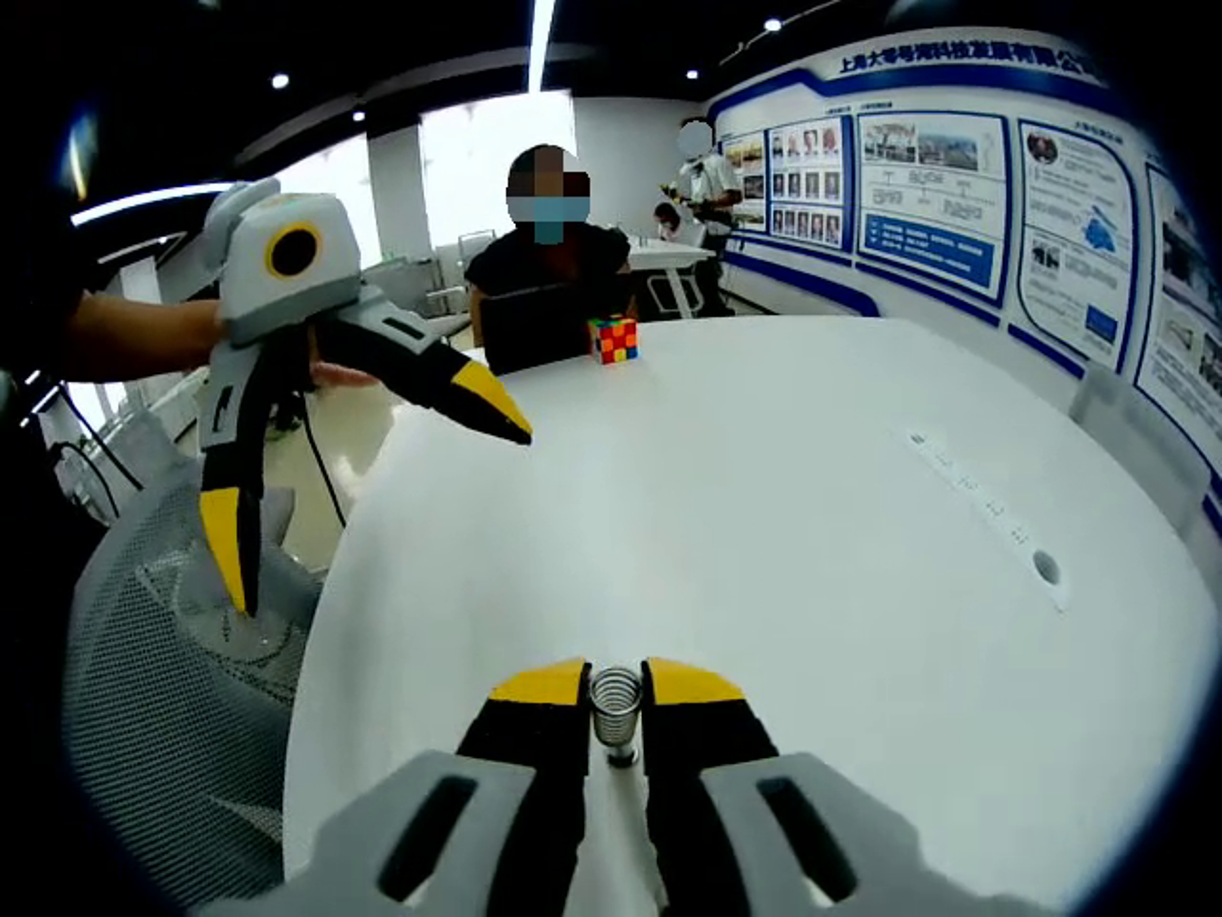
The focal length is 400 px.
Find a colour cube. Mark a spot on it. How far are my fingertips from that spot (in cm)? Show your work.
Where the fingertips would meet: at (629, 656), depth ≈ 12.5 cm
Colour cube: at (613, 335), depth ≈ 53.4 cm
Forward = object depth − fingertip depth = 53.4 − 12.5 = 40.9 cm
Right of the fingertips ≈ -1.0 cm
Down from the fingertips ≈ -25.1 cm
Total distance = √(forward² + right² + down²) = √(40.9² + (-1.0)² + (-25.1)²) = 48.0 cm
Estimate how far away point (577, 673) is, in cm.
9.1
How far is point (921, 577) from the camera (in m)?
0.222
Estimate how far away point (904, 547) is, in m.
0.246
